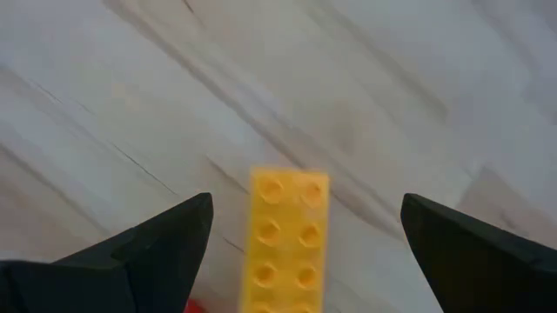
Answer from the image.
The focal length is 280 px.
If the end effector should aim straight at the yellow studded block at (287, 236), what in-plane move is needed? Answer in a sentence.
The alignment correction needed for the yellow studded block at (287, 236) in the gripper's own frame is 9 millimeters to the left and 10 millimeters down.
